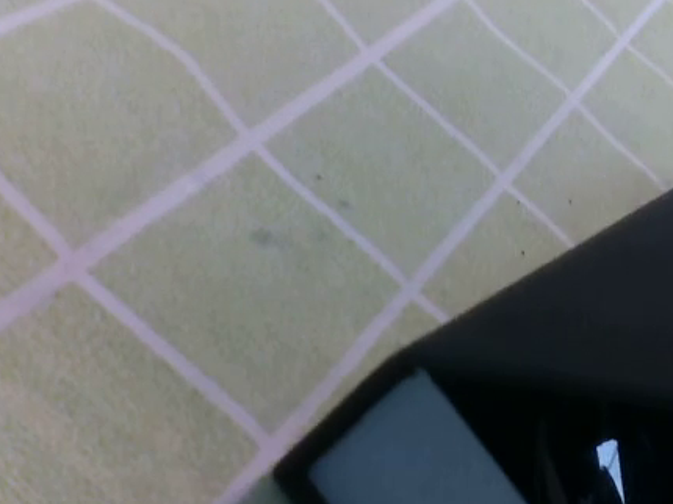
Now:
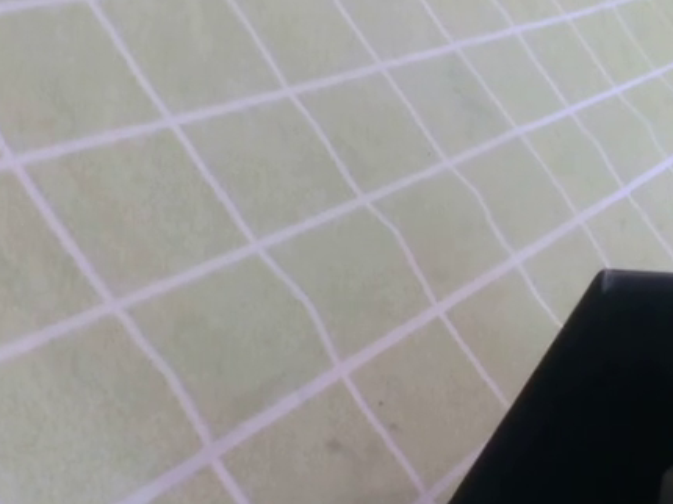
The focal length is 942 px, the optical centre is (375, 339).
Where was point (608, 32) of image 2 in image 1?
out of view
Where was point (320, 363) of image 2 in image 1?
[217, 133]
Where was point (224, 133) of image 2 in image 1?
out of view
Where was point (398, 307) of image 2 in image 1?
[314, 56]
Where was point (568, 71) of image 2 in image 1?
out of view
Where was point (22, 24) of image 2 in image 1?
out of view
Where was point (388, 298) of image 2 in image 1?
[298, 45]
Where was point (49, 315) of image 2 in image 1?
out of view
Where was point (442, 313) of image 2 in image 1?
[377, 60]
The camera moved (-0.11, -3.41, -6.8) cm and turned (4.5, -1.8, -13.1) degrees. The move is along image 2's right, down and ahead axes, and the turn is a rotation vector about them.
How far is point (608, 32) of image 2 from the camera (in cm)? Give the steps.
Same point in image 1: out of view, so can't triangulate
Depth ≈ 43.4 cm
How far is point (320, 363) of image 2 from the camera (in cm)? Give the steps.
Same point in image 1: (217, 133)
Lens distortion: small
Without the rotation = (217, 133) rotated by (-4.5, 1.8, 13.1) degrees = (291, 183)
Shift in y = 183 - 363 = -180 px
Pixels from centre = 183 - 339 = -156 px
Depth = (focal length × move down - pixels from centre × move ahead) / shift = (942 × (-3.41) - (-156) × (-6.8)) / (-180) = (-3212.22 - 1060.8) / (-180) = -4273.02 / (-180) = 23.7 cm
